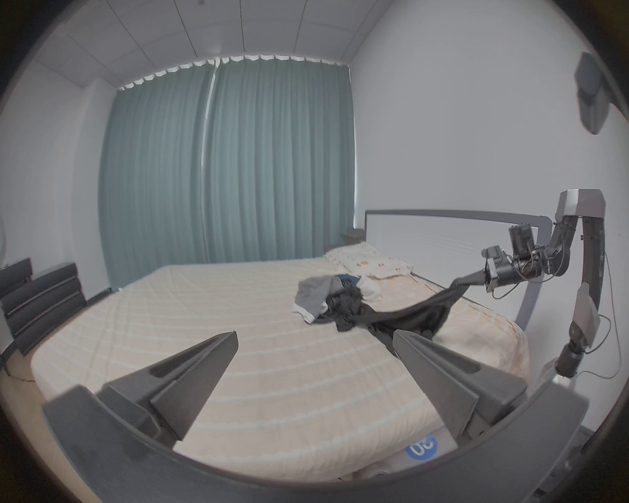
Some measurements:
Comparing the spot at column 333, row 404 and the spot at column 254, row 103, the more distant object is the spot at column 254, row 103.
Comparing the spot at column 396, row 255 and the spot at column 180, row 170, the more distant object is the spot at column 180, row 170.
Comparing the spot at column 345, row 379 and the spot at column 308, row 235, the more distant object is the spot at column 308, row 235.
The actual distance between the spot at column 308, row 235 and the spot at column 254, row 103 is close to 1.64 m.
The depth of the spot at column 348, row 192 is 1.93 m.
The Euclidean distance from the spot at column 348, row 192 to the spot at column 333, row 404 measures 1.96 m.
